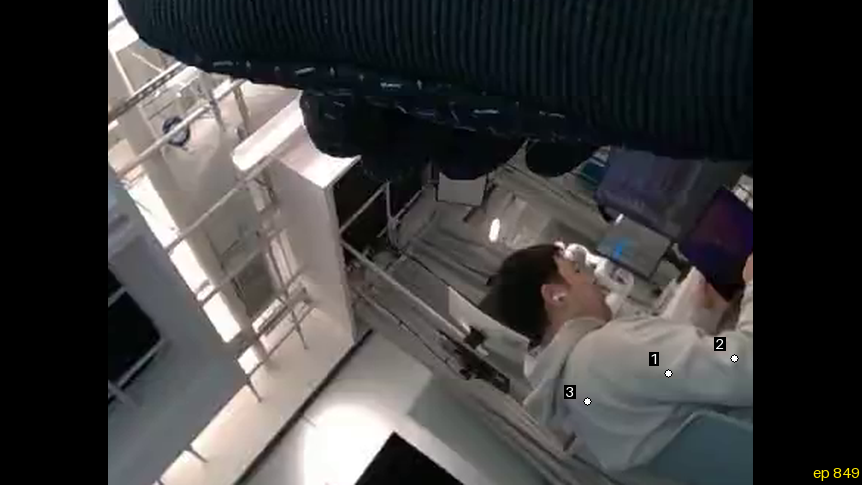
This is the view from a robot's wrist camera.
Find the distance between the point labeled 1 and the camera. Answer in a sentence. The depth is 1041 millimeters.
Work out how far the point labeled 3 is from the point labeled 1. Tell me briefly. Roughly 159 millimeters in a straight line.
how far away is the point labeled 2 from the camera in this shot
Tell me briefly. Roughly 1036 millimeters from the viewpoint.
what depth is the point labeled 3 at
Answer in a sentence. That's 1124 millimeters.
